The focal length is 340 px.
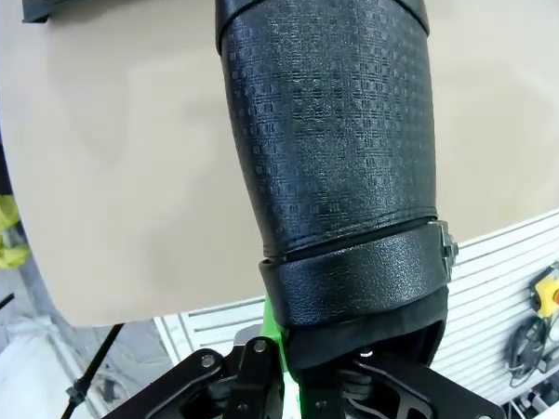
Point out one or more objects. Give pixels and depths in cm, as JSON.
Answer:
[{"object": "shoe", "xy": [331, 139], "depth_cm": 8.6}]

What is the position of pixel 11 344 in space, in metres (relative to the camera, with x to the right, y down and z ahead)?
(-1.376, 0.683, 1.226)

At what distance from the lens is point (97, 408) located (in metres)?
1.447

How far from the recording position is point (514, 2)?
1.010 ft

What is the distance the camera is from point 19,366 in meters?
1.069

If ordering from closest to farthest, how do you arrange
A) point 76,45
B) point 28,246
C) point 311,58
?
point 311,58 → point 76,45 → point 28,246

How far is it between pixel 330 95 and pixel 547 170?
0.463 metres

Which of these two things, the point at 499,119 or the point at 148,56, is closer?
the point at 148,56

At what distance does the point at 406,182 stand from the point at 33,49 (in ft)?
1.308

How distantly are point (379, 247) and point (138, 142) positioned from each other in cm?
29.2

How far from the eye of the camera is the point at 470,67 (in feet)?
1.068

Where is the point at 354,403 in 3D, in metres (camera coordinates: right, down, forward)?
(0.024, 0.063, 0.095)

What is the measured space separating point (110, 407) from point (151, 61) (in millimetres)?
1878

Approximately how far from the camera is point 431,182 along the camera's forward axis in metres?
0.099

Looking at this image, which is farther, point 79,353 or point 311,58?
point 79,353

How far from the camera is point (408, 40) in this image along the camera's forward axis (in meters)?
0.090

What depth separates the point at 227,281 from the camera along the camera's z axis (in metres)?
0.356

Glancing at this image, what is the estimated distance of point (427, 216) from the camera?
0.094m
